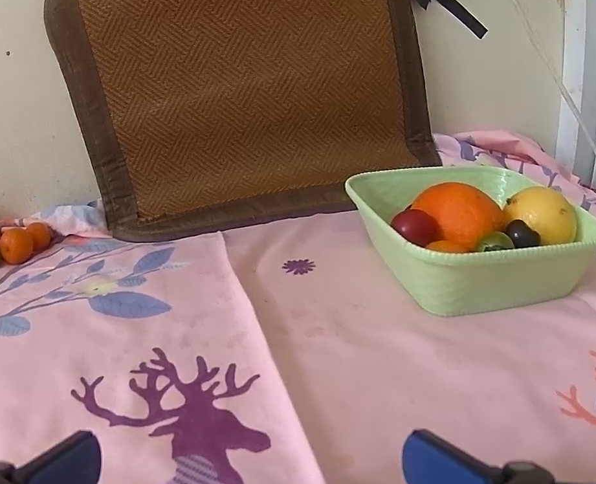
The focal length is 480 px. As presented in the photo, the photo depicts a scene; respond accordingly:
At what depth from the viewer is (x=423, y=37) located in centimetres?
54.6

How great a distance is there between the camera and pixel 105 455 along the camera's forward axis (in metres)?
0.211

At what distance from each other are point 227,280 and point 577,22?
608 millimetres

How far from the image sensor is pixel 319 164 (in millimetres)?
551

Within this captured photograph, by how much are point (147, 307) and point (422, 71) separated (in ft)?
1.369

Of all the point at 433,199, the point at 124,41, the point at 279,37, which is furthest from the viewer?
the point at 279,37

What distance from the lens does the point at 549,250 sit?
0.904ft

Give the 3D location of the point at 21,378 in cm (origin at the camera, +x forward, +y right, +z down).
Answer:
(26.5, -17.8, 8.3)

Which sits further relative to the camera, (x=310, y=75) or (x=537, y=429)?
(x=310, y=75)

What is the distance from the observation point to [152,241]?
45.8 centimetres

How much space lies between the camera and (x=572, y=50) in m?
0.580

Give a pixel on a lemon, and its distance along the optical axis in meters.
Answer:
(541,212), 0.321 meters

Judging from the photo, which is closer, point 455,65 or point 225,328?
point 225,328

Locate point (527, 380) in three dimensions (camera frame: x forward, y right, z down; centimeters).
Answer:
(24.6, 13.3, 7.4)

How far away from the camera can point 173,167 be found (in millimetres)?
522

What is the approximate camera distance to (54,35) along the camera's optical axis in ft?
1.400

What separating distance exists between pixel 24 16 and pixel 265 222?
349 millimetres

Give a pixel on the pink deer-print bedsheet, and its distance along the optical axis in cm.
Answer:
(312, 345), 28.5 cm

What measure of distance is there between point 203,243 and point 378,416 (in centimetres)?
25.0
